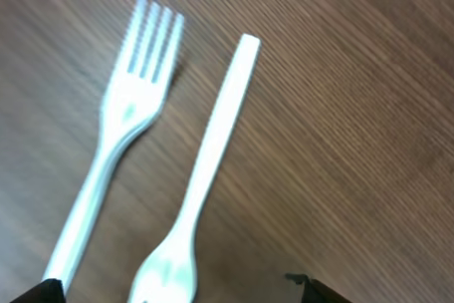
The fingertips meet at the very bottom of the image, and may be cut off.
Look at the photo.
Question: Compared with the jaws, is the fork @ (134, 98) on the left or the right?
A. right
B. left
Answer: B

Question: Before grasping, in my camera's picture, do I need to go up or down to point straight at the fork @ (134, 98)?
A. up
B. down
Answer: A

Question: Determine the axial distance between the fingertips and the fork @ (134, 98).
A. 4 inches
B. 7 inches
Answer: A

